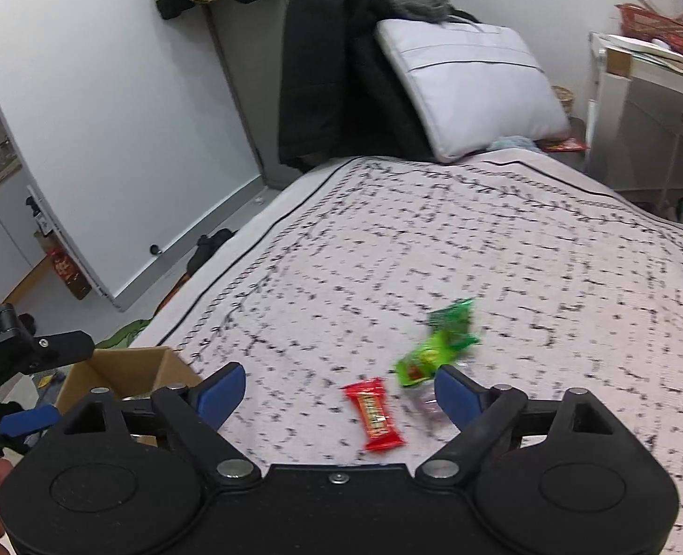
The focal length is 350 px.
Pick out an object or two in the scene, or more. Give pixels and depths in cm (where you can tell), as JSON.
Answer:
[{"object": "clear wrapper", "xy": [425, 398]}, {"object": "green packet", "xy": [436, 349], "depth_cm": 28.0}, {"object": "red bar", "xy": [374, 414], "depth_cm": 27.2}]

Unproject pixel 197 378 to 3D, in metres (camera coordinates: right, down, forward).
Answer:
(-0.136, 0.095, 0.300)

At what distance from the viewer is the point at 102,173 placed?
1.041 m

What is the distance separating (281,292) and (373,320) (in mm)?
130

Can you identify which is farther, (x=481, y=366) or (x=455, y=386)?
(x=481, y=366)

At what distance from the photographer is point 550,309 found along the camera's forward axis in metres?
0.306

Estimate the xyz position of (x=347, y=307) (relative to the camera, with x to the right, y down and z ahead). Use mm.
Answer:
(7, 33, 380)

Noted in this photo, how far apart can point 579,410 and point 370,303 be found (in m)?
0.303

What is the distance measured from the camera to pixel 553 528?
0.035 metres

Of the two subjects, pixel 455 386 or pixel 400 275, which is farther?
pixel 400 275

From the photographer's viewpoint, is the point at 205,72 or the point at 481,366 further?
the point at 205,72

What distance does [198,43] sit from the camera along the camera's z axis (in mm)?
1155

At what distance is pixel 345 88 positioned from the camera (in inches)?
20.90

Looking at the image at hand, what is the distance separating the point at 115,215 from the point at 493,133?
4.226ft

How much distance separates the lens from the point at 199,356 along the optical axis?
0.390 metres

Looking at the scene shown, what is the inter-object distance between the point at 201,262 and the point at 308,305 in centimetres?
98.1

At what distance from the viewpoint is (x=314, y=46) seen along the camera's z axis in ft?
1.639

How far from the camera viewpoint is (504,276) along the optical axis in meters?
0.356
